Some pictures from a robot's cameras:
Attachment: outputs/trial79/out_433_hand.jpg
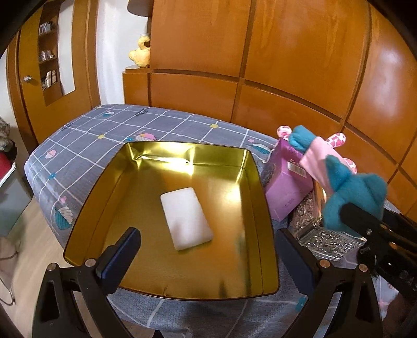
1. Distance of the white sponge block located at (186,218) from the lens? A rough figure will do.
23 centimeters
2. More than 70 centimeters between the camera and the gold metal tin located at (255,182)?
No
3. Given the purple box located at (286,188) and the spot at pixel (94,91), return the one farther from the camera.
The spot at pixel (94,91)
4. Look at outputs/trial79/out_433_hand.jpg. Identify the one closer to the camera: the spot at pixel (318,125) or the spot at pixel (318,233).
The spot at pixel (318,233)
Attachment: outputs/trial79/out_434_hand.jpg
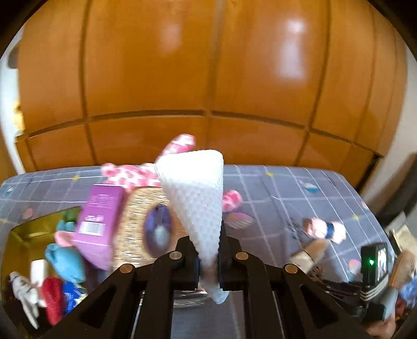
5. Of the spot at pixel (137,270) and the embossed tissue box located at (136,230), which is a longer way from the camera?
The embossed tissue box located at (136,230)
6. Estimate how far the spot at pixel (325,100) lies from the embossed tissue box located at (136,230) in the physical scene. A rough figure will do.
69 centimeters
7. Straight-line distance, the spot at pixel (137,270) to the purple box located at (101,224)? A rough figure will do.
16 centimeters
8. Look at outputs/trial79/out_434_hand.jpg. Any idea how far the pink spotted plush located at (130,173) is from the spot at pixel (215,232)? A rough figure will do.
25 centimeters
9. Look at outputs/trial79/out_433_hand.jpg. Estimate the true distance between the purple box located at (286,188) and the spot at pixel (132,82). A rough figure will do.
78 centimeters
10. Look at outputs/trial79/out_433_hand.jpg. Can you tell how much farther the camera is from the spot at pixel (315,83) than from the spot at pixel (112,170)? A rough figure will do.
7 centimeters
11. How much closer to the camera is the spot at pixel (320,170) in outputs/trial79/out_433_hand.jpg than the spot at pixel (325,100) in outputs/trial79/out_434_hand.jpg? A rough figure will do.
28 centimeters
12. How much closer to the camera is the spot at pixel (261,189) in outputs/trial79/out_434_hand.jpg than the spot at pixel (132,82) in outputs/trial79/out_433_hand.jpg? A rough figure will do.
16 centimeters
